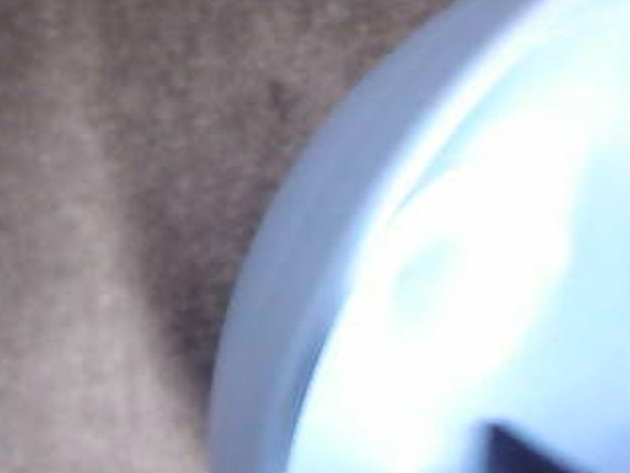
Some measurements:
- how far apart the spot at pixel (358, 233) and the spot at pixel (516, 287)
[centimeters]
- Approximately 7.5 cm.
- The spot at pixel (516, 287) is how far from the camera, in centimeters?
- Approximately 15.3 cm.
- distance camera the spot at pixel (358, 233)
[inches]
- Approximately 3.4 in.
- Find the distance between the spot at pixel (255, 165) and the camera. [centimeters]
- Approximately 14.3 cm.
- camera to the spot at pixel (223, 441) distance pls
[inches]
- Approximately 4.1 in.
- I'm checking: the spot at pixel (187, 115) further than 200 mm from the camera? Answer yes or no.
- No.
